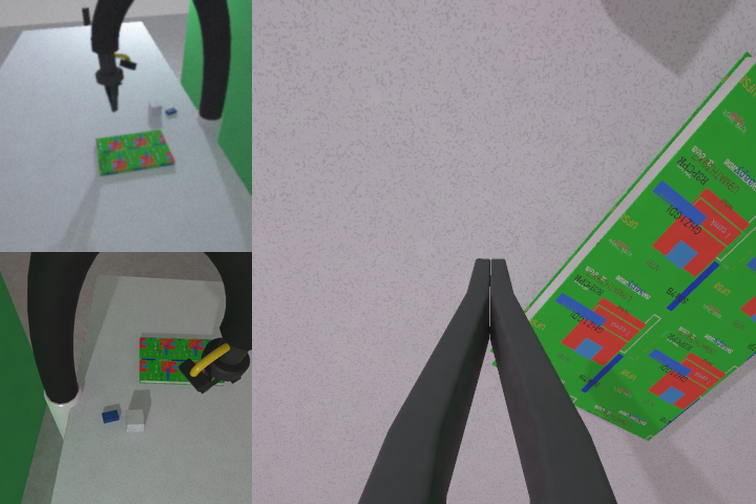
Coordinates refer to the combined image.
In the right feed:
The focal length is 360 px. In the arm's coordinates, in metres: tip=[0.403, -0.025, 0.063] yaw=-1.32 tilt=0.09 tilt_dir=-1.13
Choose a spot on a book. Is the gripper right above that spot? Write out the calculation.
Book: pixel (693, 257)
Going straight down, the gripper lands at: (480, 218)
Offset right in the picture ≈ 0.121 m
Offset up in the picture ≈ -0.022 m
Picture right, in the arm's axes = (cos(yaw), sin(yaw)) = (cos(-1.32), sin(-1.32)) = (0.248, -0.969)
Picture up, in the arm's axes = (-sin(yaw), cos(yaw)) = (0.969, 0.248)
Move = offset right * picture right + offset up * picture up = 0.121 * (0.248, -0.969) + (-0.022) * (0.969, 0.248) = (0.009, -0.123) m
New position = tip + move = (0.403, -0.025) + (0.009, -0.123) = (0.412, -0.148) m
Distance to move = sqrt(0.009^2 + (-0.123)^2) = 0.123 m
Lined up (within 0.02 m)? 0.123 >= 0.02, so no
